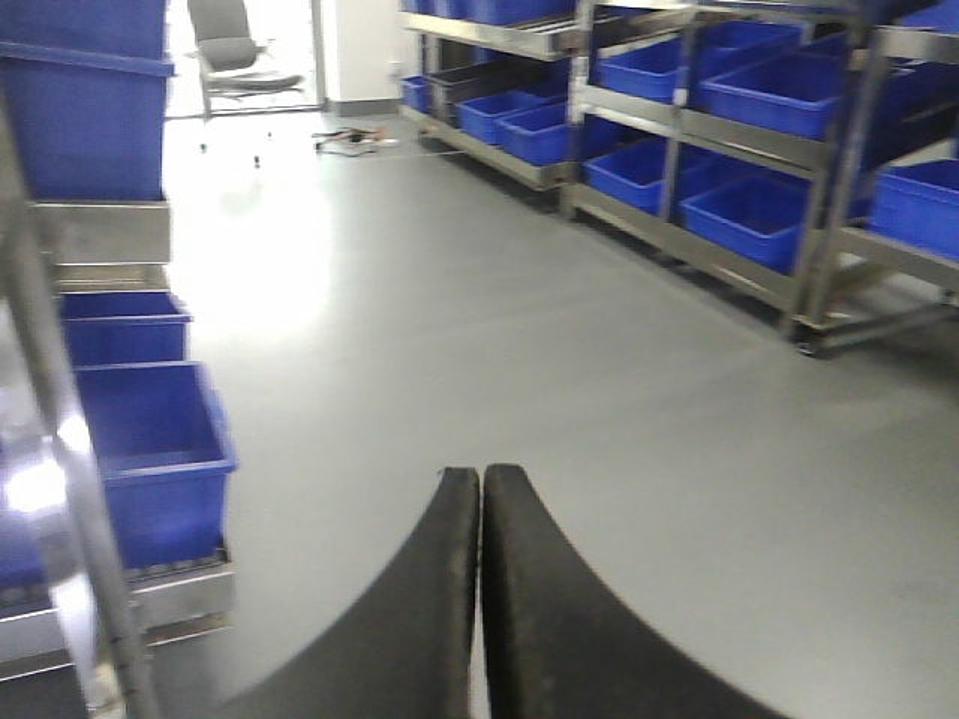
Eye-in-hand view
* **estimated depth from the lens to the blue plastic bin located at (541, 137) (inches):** 129.6
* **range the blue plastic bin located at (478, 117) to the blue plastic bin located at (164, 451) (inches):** 111.1
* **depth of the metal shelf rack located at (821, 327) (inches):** 87.4
